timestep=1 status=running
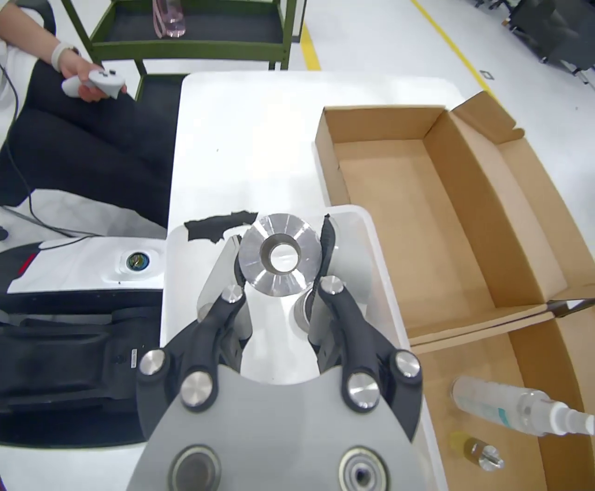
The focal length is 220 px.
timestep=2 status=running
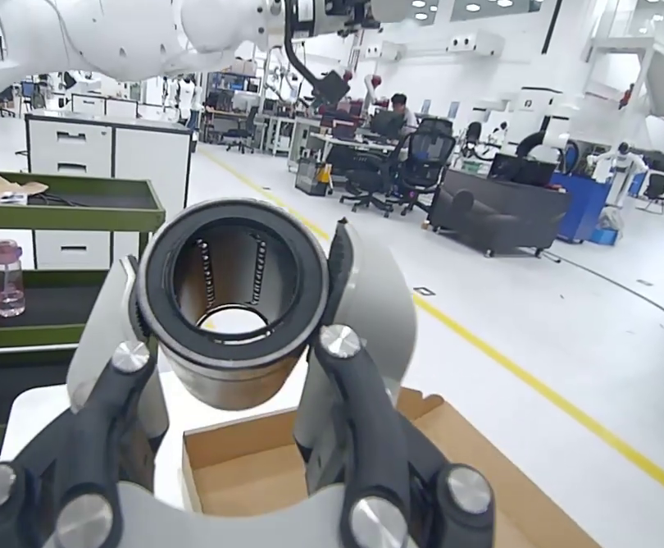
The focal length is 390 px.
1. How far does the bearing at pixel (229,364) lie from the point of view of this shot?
95 mm
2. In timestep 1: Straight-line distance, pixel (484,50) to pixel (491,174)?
2587 mm
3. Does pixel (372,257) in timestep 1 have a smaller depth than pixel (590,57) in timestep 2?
yes
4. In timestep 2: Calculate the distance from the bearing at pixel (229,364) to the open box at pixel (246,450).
495 mm
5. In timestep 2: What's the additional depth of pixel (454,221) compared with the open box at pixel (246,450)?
3191 mm
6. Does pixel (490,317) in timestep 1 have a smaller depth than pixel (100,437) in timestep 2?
no
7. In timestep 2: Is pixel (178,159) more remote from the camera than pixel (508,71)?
no
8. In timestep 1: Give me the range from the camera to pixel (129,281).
491 mm
